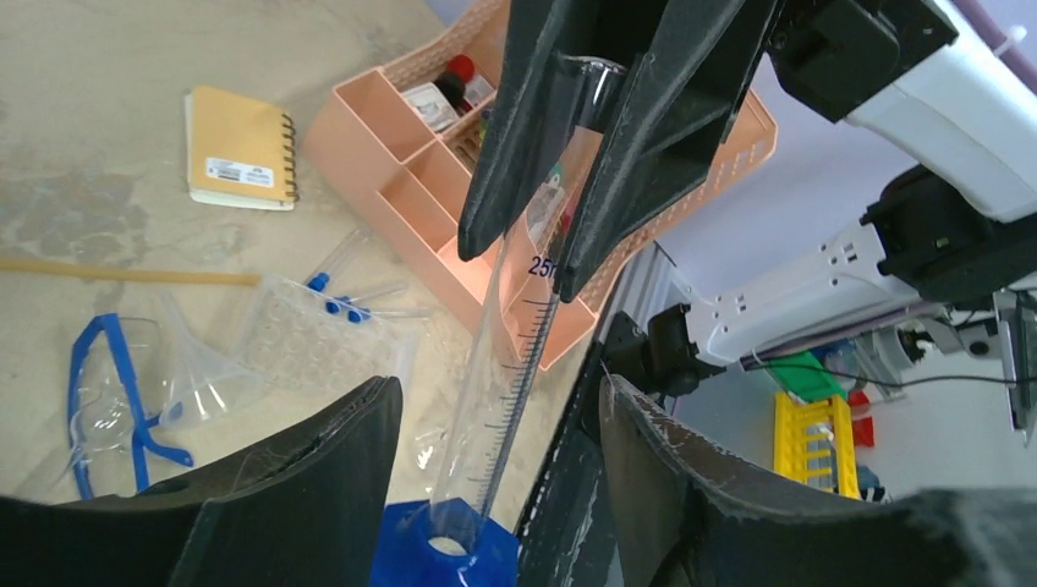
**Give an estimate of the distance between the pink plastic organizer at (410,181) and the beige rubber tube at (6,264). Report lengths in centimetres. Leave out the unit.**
28.9

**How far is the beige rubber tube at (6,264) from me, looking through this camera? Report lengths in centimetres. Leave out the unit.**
32.5

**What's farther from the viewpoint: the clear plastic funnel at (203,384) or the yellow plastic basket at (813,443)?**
yellow plastic basket

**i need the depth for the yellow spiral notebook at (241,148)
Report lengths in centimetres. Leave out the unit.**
44.6

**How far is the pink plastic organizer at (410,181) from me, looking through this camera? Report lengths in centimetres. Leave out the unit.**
49.6

